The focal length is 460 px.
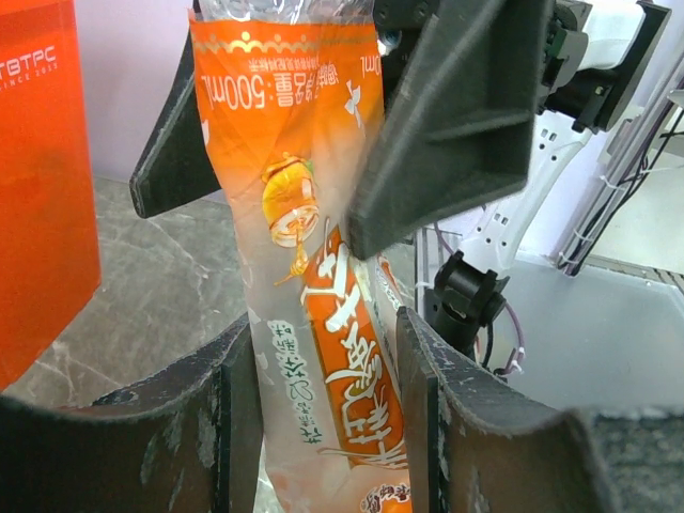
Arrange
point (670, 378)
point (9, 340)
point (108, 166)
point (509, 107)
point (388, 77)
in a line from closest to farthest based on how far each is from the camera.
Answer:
point (509, 107), point (388, 77), point (9, 340), point (670, 378), point (108, 166)

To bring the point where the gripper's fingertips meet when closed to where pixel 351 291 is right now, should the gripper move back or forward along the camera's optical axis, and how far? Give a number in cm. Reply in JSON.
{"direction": "back", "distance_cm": 3.5}

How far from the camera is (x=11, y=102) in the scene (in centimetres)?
39.4

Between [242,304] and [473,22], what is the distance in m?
0.580

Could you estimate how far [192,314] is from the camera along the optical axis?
24.60 inches

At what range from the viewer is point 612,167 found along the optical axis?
74.6 cm

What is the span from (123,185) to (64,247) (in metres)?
0.340

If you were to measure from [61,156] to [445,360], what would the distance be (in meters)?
0.505

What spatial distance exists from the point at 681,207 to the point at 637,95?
0.992 ft

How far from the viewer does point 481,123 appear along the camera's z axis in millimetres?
136

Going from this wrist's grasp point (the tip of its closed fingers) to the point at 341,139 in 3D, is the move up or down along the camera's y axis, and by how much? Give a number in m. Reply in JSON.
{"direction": "up", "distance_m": 0.046}

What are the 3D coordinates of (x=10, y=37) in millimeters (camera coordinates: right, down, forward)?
(-264, -174, 373)

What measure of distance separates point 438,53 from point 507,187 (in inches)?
2.03

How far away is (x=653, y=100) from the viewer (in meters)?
0.678

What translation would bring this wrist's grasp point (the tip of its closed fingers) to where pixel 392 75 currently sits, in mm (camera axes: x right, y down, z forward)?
(22, -91, 35)

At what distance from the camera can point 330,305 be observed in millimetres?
112

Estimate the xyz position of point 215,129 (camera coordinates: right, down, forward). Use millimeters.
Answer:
(-27, -27, 99)

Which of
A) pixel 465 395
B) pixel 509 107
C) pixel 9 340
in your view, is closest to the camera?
pixel 465 395

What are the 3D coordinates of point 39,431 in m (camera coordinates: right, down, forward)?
(-0.021, 0.012, 0.033)

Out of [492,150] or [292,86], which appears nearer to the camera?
[292,86]

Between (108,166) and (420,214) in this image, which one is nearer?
(420,214)

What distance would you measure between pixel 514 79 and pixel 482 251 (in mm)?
432

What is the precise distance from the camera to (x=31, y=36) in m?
0.396

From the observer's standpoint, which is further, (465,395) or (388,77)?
(388,77)

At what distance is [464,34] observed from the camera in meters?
0.117

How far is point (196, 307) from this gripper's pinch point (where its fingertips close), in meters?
0.527

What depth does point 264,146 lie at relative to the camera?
0.099m
